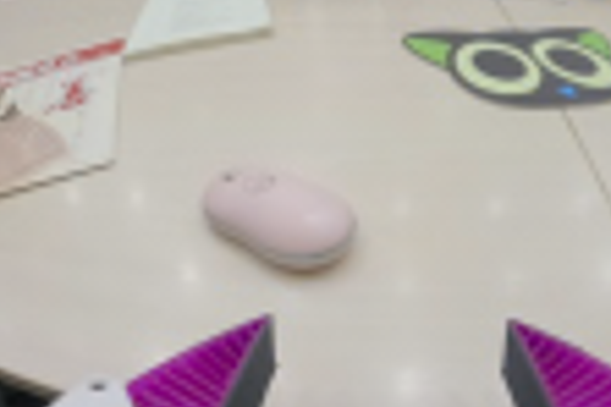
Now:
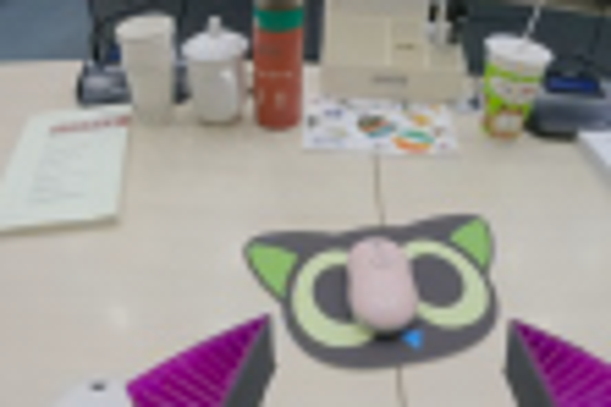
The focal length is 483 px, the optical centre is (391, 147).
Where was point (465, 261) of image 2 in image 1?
[592, 53]
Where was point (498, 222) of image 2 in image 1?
[610, 34]
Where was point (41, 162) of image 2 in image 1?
[176, 9]
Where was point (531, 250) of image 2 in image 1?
out of view
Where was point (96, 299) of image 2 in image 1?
[261, 79]
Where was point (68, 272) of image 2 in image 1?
[226, 67]
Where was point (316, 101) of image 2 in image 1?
out of view
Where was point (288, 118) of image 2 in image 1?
out of view
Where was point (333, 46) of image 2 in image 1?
out of view
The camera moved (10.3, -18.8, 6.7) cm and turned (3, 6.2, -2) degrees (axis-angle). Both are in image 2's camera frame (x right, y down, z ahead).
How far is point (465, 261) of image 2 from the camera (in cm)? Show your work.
Same point in image 1: (592, 53)
Lens distortion: too large to triangulate
Depth: about 47.0 cm
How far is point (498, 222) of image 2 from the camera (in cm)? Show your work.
Same point in image 1: (610, 34)
Lens distortion: too large to triangulate
Depth: about 52.9 cm
